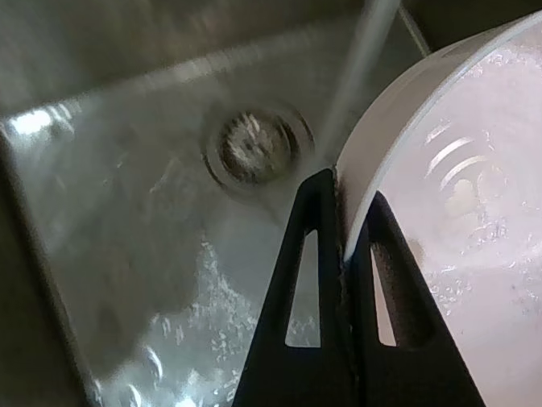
how far point (403,260) from point (523,203)
[cm] Reply in plain English.
The distance is about 9.2 cm.
how far point (159,246) from point (423,251)
[cm] Reply in plain English.
The distance is about 38.0 cm.
how far point (229,324) from point (183,282)
[cm] Reply in plain English.
The distance is about 6.1 cm.
What is the distance between the camera and point (423,251)? [cm] Reply in plain English.
Roughly 17.4 cm.
Tell me whether point (523,203) is closer to the camera than point (183,282).
yes
Farther one, point (403,260) or point (229,324)? Reply in plain English.
It's point (229,324).
